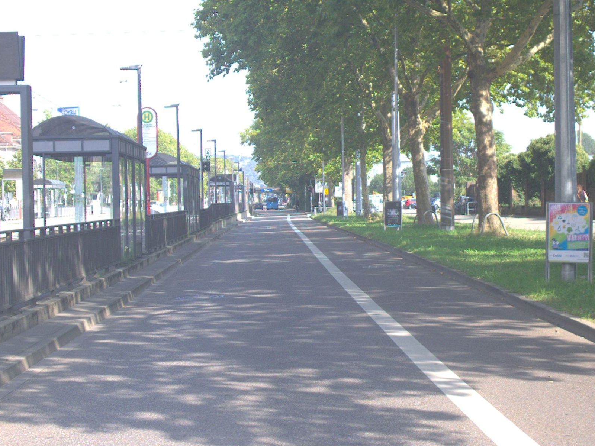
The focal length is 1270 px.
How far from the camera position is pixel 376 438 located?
316 inches

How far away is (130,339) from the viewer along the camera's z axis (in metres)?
14.3

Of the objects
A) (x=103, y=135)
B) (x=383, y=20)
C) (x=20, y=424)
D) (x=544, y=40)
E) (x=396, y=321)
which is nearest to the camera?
(x=20, y=424)

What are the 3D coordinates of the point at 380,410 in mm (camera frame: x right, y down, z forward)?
(588, 1325, 9087)

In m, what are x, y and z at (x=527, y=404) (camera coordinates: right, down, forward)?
(1.67, 1.31, 9.28)

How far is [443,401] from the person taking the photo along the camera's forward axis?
30.6ft

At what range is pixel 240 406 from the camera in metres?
9.26

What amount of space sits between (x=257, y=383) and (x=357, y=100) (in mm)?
69804

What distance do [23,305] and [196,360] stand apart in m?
3.36

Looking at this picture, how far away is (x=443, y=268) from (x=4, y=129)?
1199cm

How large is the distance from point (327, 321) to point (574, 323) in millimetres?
3042

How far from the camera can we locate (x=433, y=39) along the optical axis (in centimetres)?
5022

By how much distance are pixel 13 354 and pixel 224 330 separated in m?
3.43

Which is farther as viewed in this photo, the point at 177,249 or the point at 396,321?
the point at 177,249

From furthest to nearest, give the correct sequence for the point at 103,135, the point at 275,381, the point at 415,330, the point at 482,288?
the point at 103,135, the point at 482,288, the point at 415,330, the point at 275,381

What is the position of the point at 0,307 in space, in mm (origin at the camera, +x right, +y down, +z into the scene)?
(-3111, 884, 13312)

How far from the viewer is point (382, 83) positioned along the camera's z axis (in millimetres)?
66765

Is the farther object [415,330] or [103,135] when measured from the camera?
[103,135]

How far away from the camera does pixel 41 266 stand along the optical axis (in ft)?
51.1

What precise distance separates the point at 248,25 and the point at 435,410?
28.5 metres

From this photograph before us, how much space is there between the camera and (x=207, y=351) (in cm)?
1269

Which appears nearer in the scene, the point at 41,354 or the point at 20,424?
the point at 20,424

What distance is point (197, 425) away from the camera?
8568 millimetres
